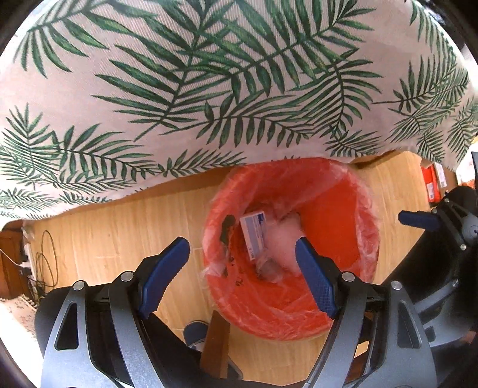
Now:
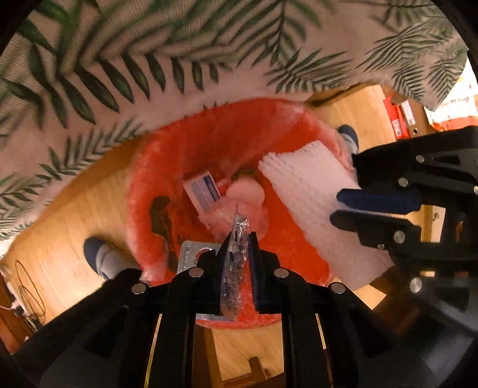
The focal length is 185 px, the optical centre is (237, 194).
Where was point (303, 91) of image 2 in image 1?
[348, 156]
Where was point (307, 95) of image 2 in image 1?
[351, 159]
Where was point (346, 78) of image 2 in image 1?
[378, 148]
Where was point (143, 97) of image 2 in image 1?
[255, 142]
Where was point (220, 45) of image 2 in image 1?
[307, 125]
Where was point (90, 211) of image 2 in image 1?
[144, 216]
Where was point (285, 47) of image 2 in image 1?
[340, 128]
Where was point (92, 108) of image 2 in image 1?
[228, 138]
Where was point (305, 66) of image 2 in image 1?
[351, 140]
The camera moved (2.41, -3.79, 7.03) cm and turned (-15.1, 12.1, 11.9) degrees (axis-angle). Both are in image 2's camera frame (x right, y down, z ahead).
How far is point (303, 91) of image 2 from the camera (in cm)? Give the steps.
Match in image 1: (348, 156)
Lens distortion: too large to triangulate
Depth by eye ≈ 15.4 cm
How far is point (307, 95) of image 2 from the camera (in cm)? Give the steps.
Match in image 1: (351, 159)
Lens distortion: too large to triangulate
Depth by eye ≈ 16.3 cm
